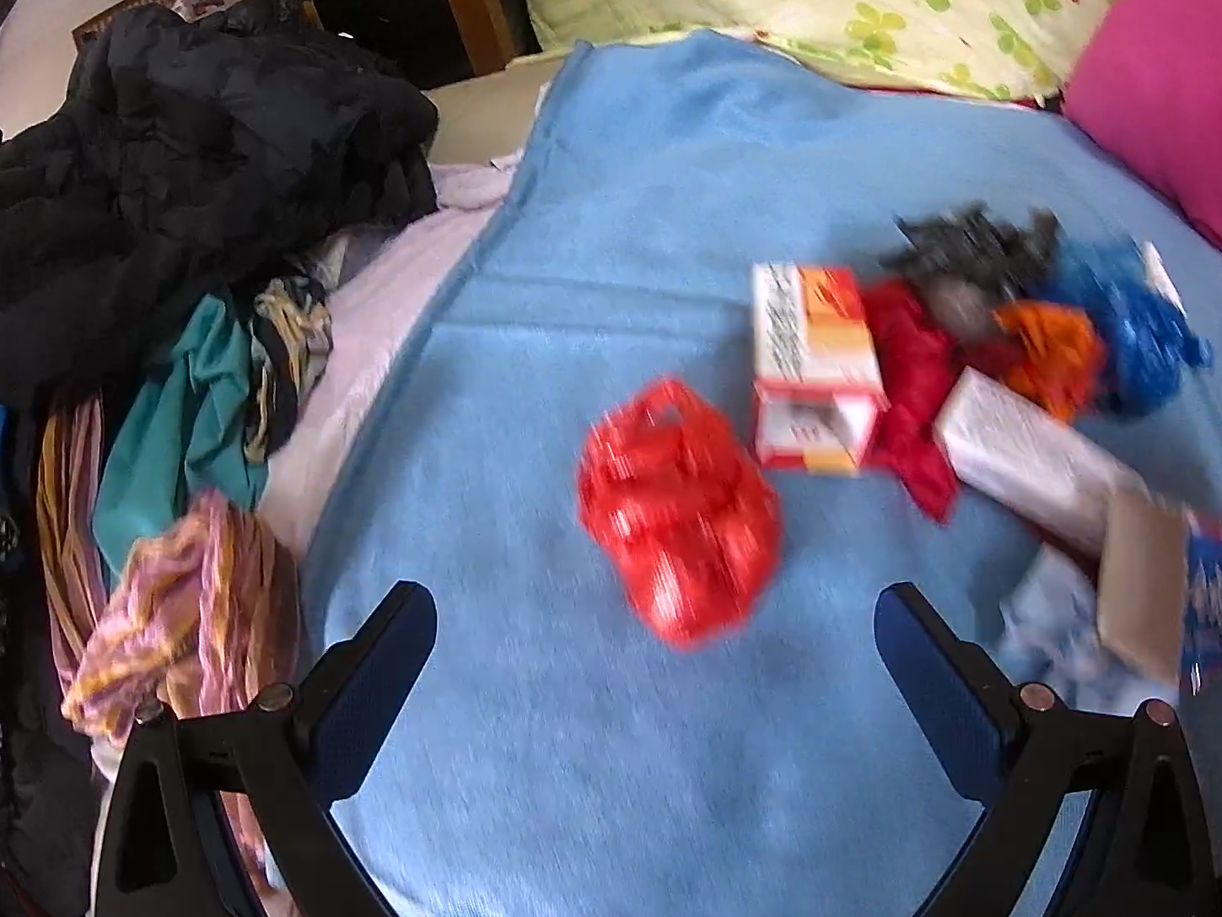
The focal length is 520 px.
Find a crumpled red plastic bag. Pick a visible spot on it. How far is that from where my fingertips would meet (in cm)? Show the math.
Where the fingertips would meet: at (650, 573), depth: about 13.1 cm
Crumpled red plastic bag: at (679, 508), depth: about 16.1 cm
Forward = object depth - fingertip depth = 16.1 - 13.1 = 3.0 cm
Right of the fingertips: about 0.9 cm
Down from the fingertips: about -1.3 cm
Distance = sqrt(forward^2 + right^2 + down^2) = sqrt(3.0^2 + 0.9^2 + (-1.3)^2) = 3.4 cm
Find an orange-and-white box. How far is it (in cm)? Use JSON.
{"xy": [807, 357], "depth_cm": 18.9}
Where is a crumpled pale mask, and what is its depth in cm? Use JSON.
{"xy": [1049, 617], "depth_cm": 13.6}
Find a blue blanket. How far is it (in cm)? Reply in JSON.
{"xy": [618, 768], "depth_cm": 16.1}
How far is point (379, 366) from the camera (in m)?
0.330
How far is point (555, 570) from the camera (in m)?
0.210
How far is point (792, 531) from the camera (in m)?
0.197
